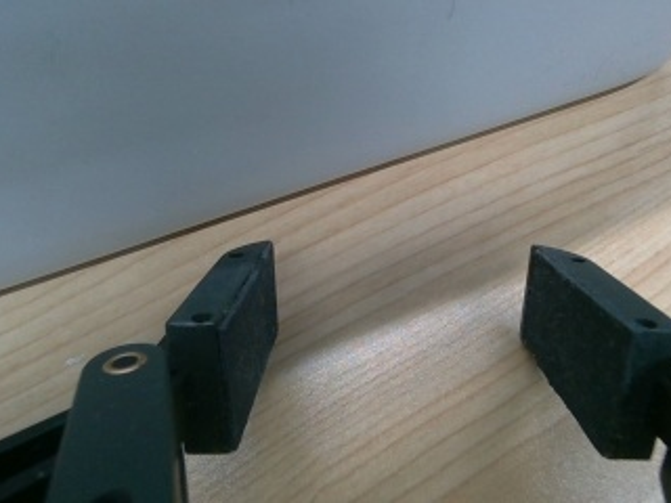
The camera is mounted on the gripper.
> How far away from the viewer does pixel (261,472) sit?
Its depth is about 93mm.
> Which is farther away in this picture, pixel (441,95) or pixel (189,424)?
Pixel (441,95) lies farther out.
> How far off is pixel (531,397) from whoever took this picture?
About 97mm from the camera.
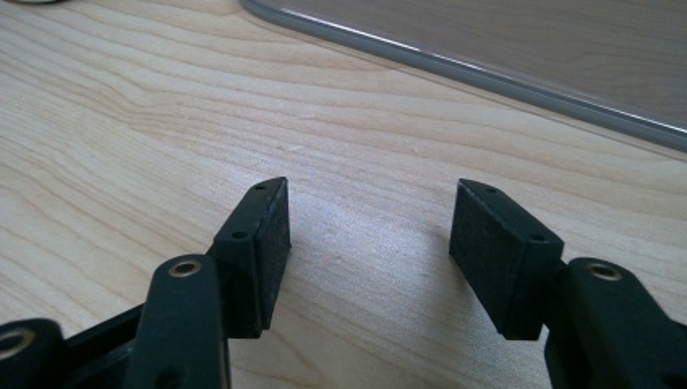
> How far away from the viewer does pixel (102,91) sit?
Its depth is about 140mm.
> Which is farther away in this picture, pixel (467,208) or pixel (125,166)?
Pixel (125,166) lies farther out.
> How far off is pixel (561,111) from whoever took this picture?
About 135mm from the camera.
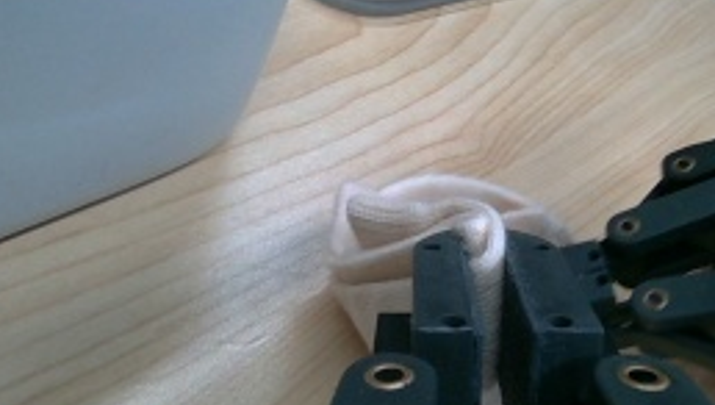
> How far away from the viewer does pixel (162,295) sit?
Its depth is about 139mm.
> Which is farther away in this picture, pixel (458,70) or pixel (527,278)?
Pixel (458,70) lies farther out.
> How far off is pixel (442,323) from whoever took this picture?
About 72mm from the camera.
